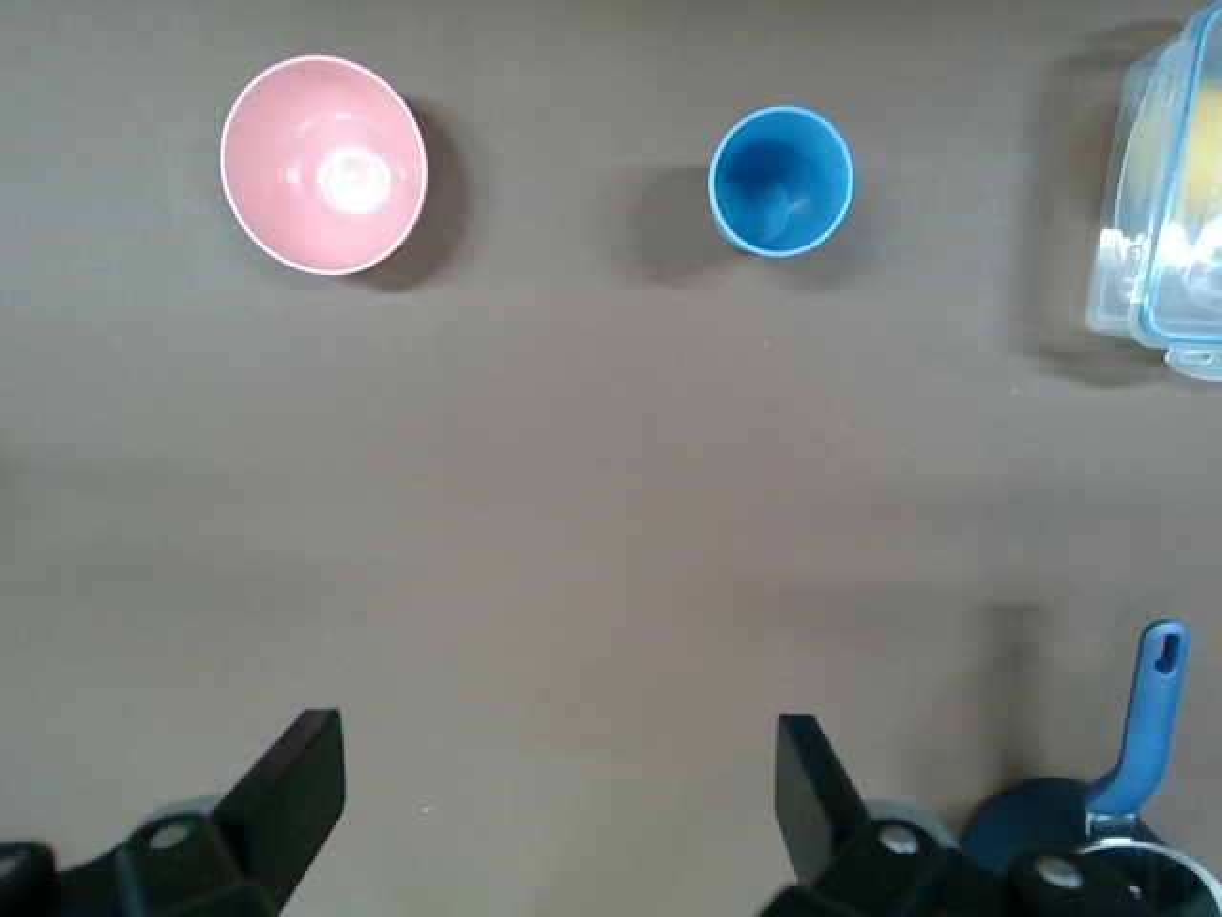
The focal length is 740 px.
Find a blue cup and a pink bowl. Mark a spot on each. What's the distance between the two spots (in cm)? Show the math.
Blue cup: at (783, 163), depth ≈ 48.7 cm
Pink bowl: at (325, 167), depth ≈ 51.8 cm
Offset in the image plane ≈ 31.6 cm
Depth offset = 51.8 - 48.7 = 3.1 cm
Straight-line distance = √(offset in the image plane² + depth offset²) = √(31.6² + 3.1²) = 31.8 cm
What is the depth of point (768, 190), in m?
0.520
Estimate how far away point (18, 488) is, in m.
0.578
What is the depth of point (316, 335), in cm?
55.0
